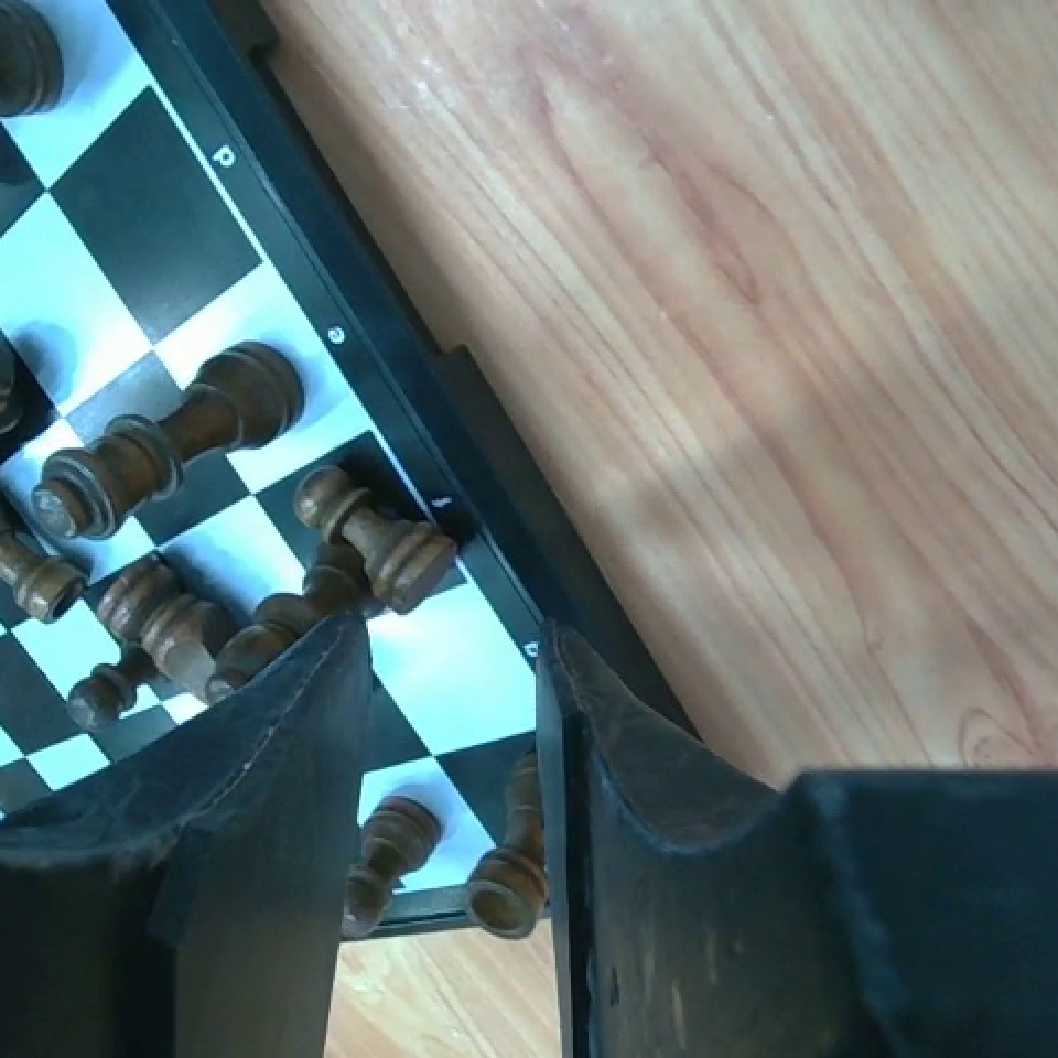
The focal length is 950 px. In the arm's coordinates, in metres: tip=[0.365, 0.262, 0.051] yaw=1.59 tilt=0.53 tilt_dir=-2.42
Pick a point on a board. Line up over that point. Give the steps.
Board: at (122, 258)
Spot straight below the gripper: (490, 581)
Offset right in the picture ≈ -0.068 m
Offset up in the picture ≈ 0.051 m
Picture right, in the arm's axes = (cos(yaw), sin(yaw)) = (cos(1.59), sin(1.59)) = (-0.019, 1.000)
Picture up, in the arm's axes = (-sin(yaw), cos(yaw)) = (-1.000, -0.019)
Move = offset right * picture right + offset up * picture up = -0.068 * (-0.019, 1.000) + 0.051 * (-1.000, -0.019) = (-0.050, -0.069) m
Goal = tip + move = (0.365, 0.262) + (-0.050, -0.069) = (0.315, 0.193) m
Length of the move = sqrt((-0.050)^2 + (-0.069)^2) = 0.085 m
Already lined up (within 0.02 m)? 0.085 >= 0.02, so no
